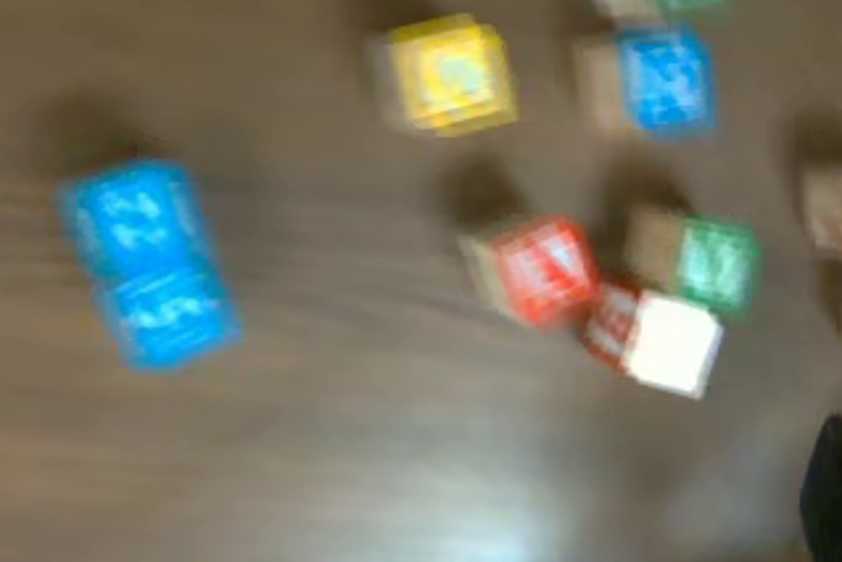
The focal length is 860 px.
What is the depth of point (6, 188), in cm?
28.4
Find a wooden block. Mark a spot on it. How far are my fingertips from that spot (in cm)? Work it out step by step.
Where the fingertips would meet: pixel (323, 487), depth ≈ 9.5 cm
Wooden block: pixel (526, 251), depth ≈ 29.8 cm
Ahead = object depth - fingertip depth = 29.8 - 9.5 = 20.3 cm
Right of the fingertips ≈ 6.8 cm
Down from the fingertips ≈ -1.0 cm
Total distance = √(ahead² + right² + down²) = √(20.3² + 6.8² + (-1.0)²) = 21.4 cm
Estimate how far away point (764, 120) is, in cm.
35.2
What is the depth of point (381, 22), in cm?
31.0
